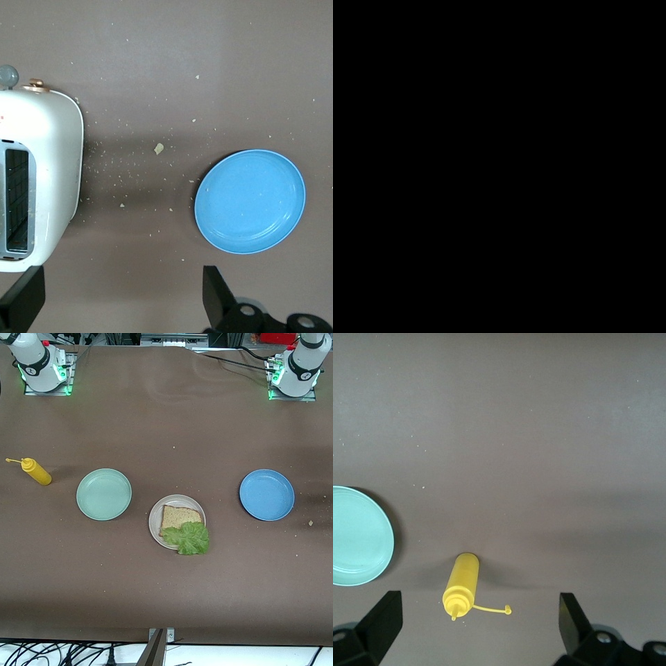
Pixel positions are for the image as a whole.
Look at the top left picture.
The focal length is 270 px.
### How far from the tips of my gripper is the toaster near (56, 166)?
180 millimetres.

